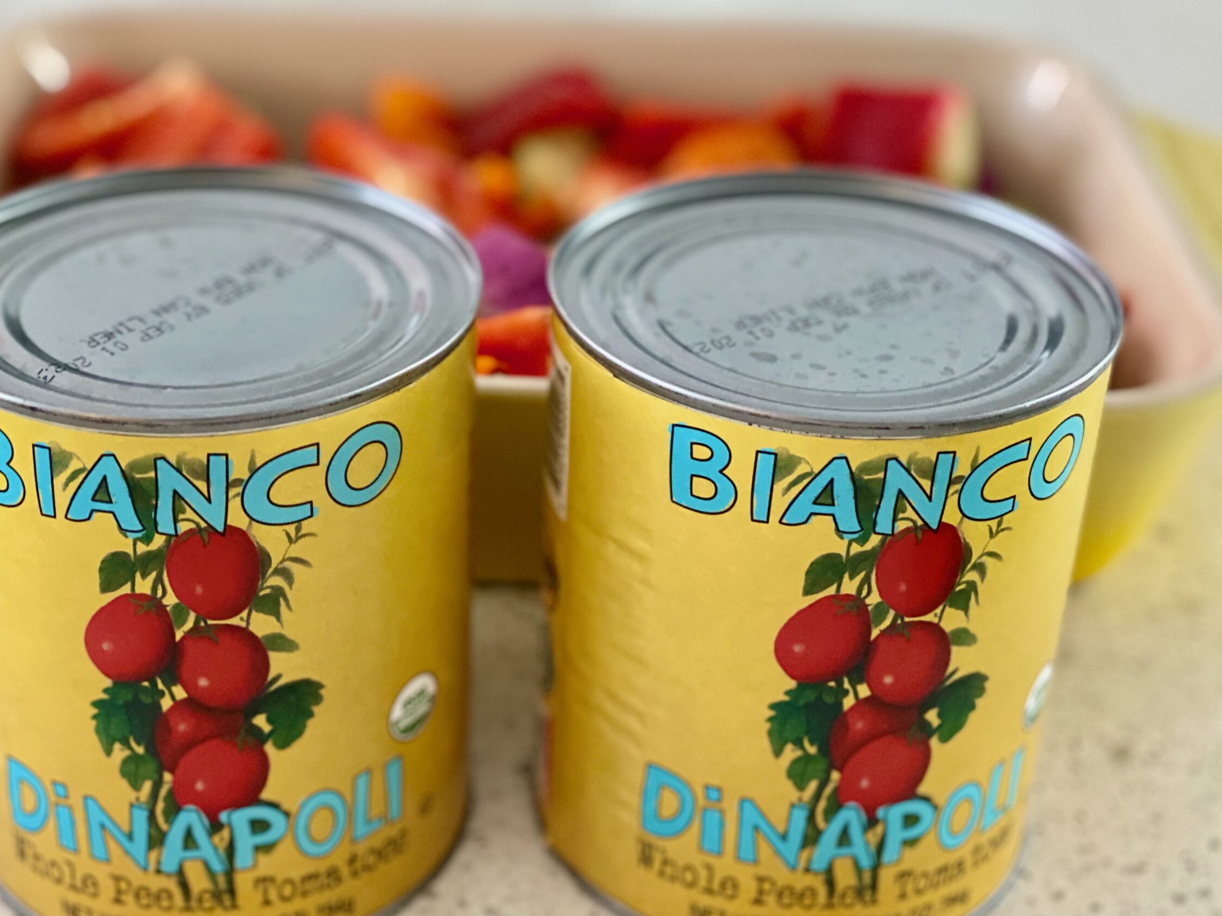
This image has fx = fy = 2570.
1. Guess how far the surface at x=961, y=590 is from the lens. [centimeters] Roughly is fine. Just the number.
45
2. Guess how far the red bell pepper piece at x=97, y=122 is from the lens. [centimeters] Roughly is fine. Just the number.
68
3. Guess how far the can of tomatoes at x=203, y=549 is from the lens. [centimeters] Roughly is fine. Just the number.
44
